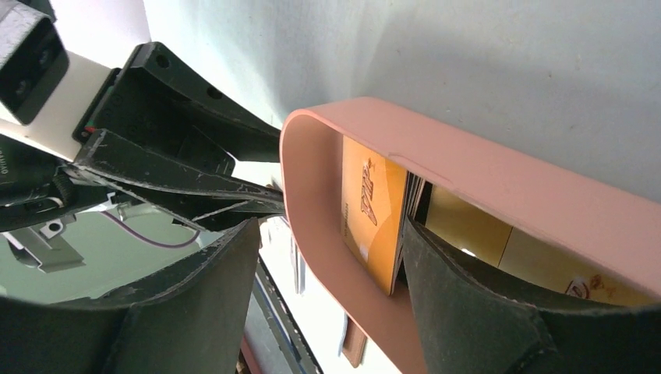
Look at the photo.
The range from the camera to the point at (482, 342) is 69mm.
The range from the camera to the point at (129, 266) is 1605mm.
The range from the camera to the point at (383, 150) is 109mm.
The range from the camera to the point at (151, 297) is 68mm.
The range from the camera to the point at (500, 339) is 62mm.
The range from the camera to the point at (427, 209) is 139mm.
